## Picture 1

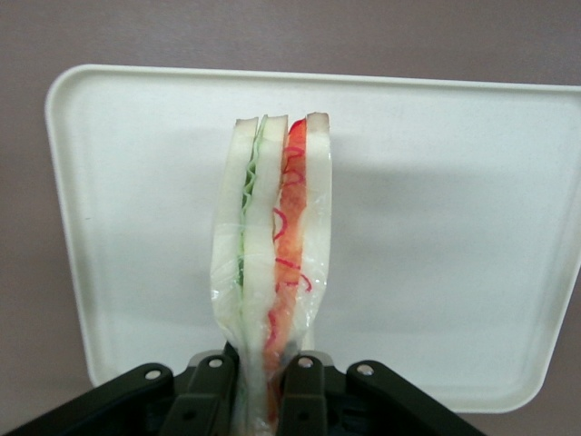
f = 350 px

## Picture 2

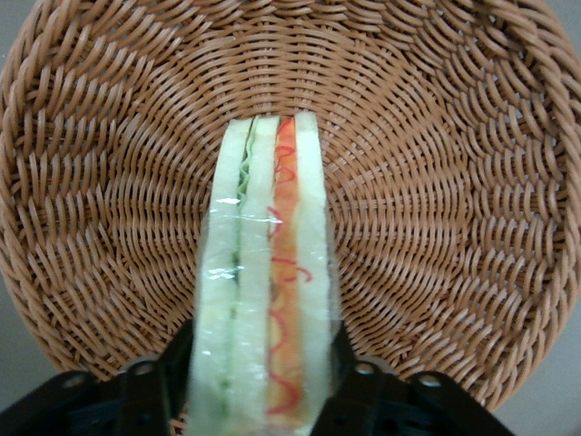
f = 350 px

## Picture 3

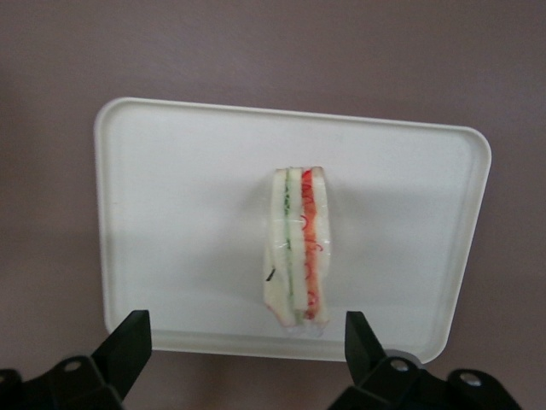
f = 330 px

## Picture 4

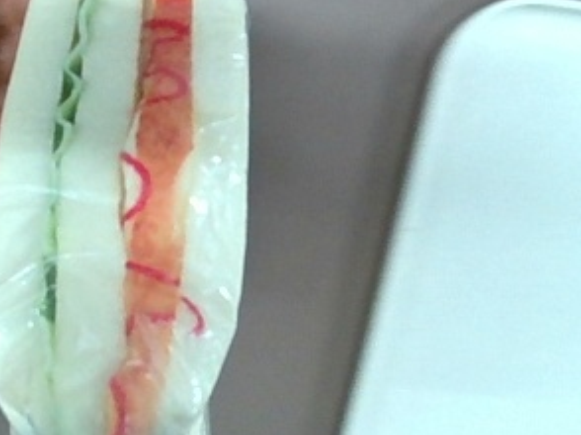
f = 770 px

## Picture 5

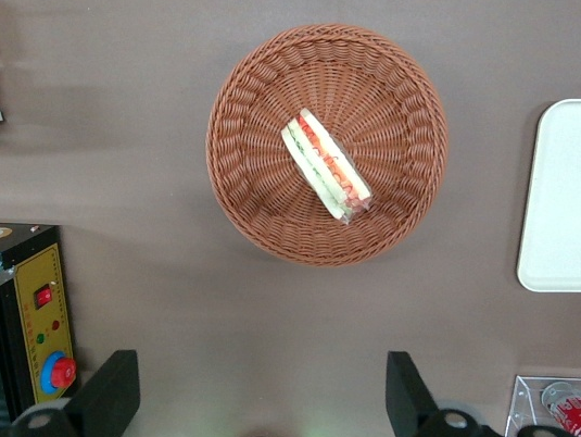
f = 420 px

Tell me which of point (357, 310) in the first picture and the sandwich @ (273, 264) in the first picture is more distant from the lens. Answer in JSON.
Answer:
{"answer": "point (357, 310) in the first picture"}
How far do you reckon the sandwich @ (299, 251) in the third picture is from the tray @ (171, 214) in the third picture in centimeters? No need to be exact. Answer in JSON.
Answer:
{"answer_cm": 14}
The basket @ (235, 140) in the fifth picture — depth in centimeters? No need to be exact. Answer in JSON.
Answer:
{"answer_cm": 55}
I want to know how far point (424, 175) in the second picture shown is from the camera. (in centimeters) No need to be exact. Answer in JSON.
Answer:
{"answer_cm": 20}
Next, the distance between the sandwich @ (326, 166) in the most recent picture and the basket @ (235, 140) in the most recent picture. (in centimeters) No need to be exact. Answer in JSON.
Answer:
{"answer_cm": 14}
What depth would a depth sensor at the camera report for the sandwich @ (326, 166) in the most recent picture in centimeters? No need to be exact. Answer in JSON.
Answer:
{"answer_cm": 48}
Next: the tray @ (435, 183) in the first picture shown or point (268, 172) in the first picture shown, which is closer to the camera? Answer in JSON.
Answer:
{"answer": "point (268, 172) in the first picture shown"}
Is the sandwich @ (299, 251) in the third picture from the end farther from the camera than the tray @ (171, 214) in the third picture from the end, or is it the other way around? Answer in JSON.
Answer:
{"answer": "tray"}
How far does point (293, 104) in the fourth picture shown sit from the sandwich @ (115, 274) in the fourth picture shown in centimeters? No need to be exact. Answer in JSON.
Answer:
{"answer_cm": 20}
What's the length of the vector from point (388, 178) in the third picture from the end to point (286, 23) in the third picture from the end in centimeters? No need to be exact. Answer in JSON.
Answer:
{"answer_cm": 17}
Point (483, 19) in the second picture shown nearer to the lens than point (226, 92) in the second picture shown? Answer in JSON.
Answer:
{"answer": true}
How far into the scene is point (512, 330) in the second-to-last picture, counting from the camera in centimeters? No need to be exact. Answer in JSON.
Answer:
{"answer_cm": 37}
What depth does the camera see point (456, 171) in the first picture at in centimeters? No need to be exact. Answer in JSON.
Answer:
{"answer_cm": 25}
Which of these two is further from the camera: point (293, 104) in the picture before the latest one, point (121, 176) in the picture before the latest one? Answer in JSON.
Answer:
{"answer": "point (293, 104) in the picture before the latest one"}
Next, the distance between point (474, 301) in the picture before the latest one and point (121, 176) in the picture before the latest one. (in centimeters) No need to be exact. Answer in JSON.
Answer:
{"answer_cm": 26}
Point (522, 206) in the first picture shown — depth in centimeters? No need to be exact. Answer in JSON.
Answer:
{"answer_cm": 26}
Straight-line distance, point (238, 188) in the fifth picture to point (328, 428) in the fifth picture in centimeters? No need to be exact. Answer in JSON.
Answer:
{"answer_cm": 43}
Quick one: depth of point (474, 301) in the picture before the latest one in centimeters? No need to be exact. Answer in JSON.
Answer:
{"answer_cm": 36}
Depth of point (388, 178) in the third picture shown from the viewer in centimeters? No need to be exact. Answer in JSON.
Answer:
{"answer_cm": 33}
